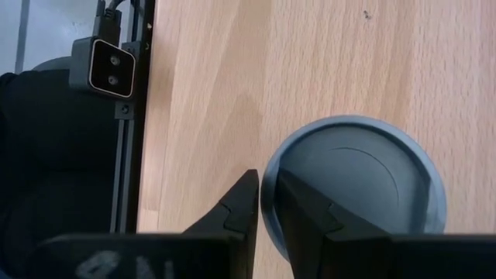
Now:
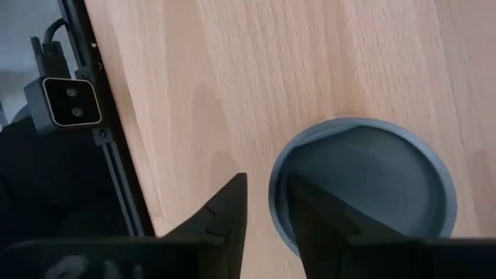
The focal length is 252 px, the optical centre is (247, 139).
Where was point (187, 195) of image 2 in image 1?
[193, 197]
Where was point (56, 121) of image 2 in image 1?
[92, 82]
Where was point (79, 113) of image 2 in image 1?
[113, 82]
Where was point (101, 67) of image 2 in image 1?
[147, 48]
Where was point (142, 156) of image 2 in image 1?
[155, 144]
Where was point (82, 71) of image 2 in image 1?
[129, 45]
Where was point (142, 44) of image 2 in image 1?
[203, 39]
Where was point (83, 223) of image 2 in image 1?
[61, 190]
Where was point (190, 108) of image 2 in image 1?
[227, 113]
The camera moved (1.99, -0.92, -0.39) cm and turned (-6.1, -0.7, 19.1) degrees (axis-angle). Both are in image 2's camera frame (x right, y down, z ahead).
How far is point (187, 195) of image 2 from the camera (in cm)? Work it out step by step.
In image 1: (193, 197)
Lens distortion: small
Without the rotation = (193, 197) rotated by (6.1, 0.7, -19.1) degrees = (214, 183)
Parallax in x = 214 − 187 = 27 px
Pixels from centre = 214 − 247 = -33 px
Depth = (focal length × move right − pixels from centre × move ahead) / parallax = (252 × 1.99 − (-33) × (-0.39)) / 27 = (501.48 − 12.87) / 27 = 488.61 / 27 = 18.1 cm
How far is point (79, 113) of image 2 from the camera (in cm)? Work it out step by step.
In image 1: (113, 82)
Lens distortion: small
Without the rotation = (113, 82) rotated by (6.1, 0.7, -19.1) degrees = (98, 102)
Parallax in x = 98 − 79 = 19 px
Pixels from centre = 98 − 247 = -149 px
Depth = (focal length × move right − pixels from centre × move ahead) / parallax = (252 × 1.99 − (-149) × (-0.39)) / 19 = (501.48 − 58.11) / 19 = 443.37 / 19 = 23.3 cm
